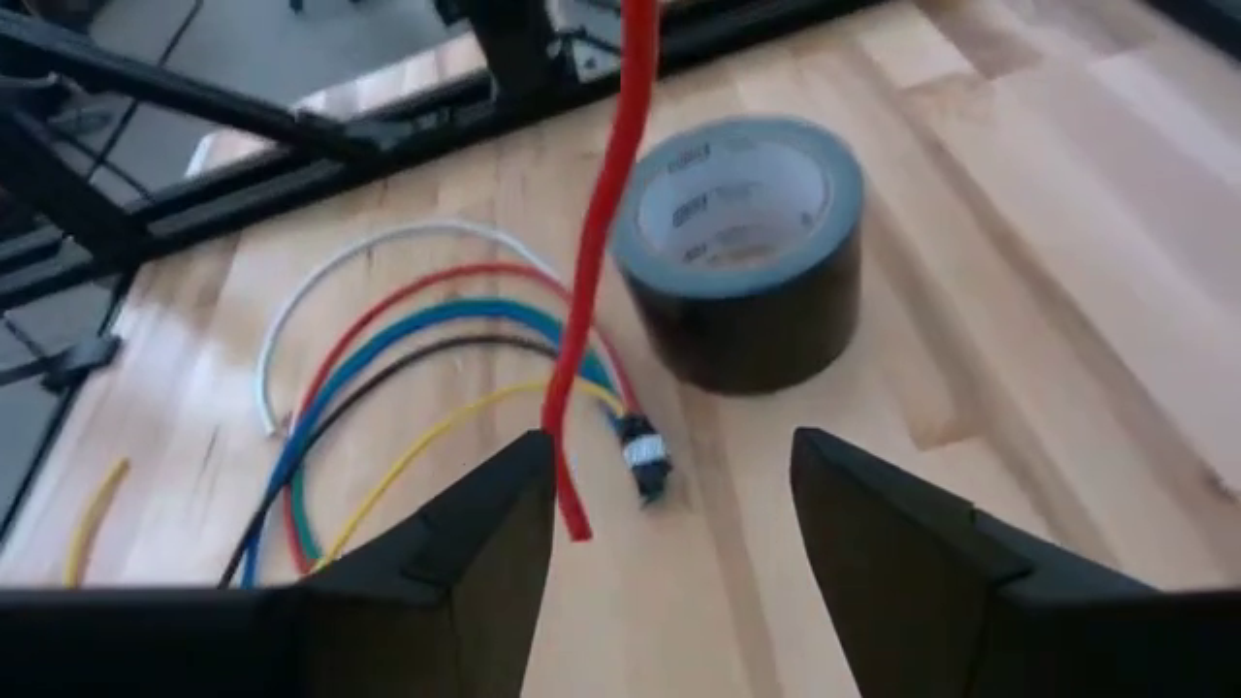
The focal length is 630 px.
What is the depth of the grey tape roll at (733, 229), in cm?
28.6
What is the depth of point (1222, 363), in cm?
23.6
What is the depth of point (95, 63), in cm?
39.5
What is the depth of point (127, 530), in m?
0.346
